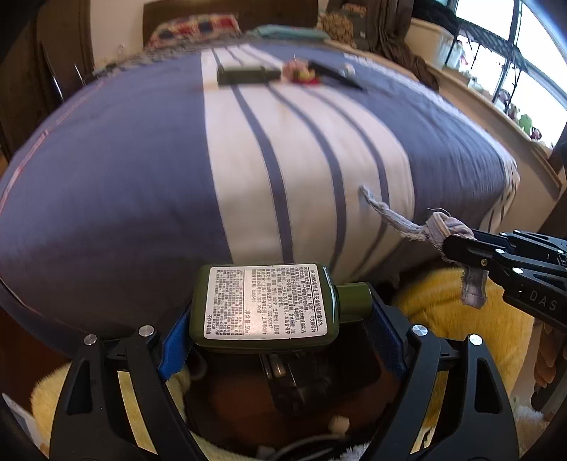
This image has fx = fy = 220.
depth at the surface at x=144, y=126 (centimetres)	19.8
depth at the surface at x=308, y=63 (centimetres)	30.2
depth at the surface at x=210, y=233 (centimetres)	16.4
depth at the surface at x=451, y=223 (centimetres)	13.4
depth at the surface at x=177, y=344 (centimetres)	7.0
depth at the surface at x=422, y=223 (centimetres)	23.7
